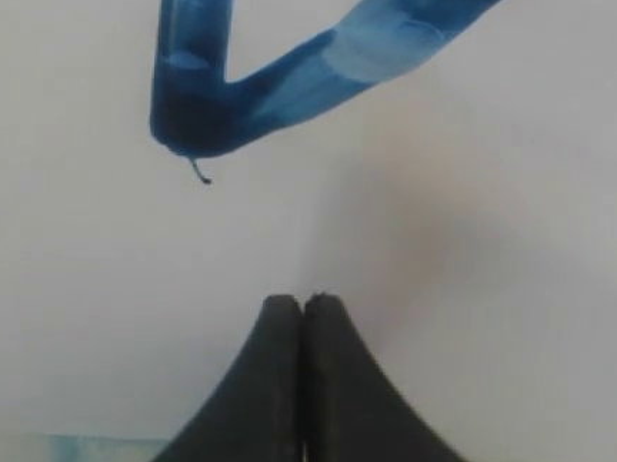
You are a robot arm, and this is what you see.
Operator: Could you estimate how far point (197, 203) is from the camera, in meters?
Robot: Maybe 0.149 m.
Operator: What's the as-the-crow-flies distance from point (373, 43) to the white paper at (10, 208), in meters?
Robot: Straight line: 0.088 m.
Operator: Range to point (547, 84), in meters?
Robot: Depth: 0.164 m.
